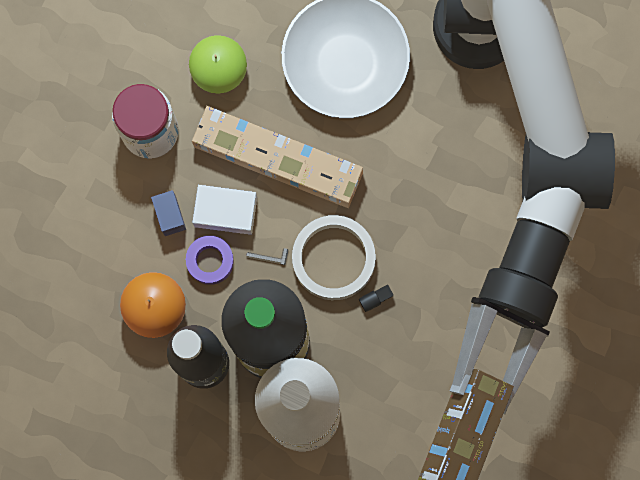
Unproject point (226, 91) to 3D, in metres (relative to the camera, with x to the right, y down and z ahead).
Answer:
(-0.111, -0.176, 2.113)

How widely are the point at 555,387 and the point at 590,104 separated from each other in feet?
1.123

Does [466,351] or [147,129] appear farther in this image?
[147,129]

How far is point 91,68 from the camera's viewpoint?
2.152m

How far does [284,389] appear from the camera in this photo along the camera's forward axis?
1.777m

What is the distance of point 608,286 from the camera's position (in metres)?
2.101

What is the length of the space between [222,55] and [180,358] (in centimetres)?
39.0

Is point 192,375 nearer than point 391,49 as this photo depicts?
Yes

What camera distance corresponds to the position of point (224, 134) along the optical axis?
209.8cm

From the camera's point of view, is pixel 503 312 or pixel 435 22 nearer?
pixel 503 312

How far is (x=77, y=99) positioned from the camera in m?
2.146

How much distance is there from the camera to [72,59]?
2.154 m

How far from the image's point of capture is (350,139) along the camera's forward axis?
2.133 m

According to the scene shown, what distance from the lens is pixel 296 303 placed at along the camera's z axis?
6.103 feet

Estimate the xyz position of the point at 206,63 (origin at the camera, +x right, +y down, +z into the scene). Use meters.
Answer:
(-0.133, -0.207, 2.087)

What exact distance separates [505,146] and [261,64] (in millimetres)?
309

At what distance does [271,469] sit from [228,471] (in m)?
0.050
